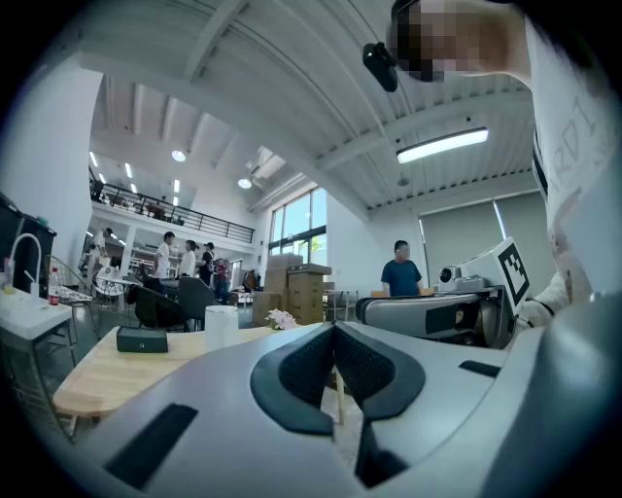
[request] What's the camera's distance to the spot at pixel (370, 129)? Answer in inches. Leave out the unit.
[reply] 60.8
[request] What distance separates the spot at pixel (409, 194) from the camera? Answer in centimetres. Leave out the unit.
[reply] 279.1
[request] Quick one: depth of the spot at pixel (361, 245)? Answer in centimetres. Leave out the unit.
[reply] 362.3
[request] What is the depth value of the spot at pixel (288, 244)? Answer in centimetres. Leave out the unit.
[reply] 561.3
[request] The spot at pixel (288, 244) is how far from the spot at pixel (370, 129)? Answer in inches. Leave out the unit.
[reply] 182.8
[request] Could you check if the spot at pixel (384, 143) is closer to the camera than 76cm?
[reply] No.
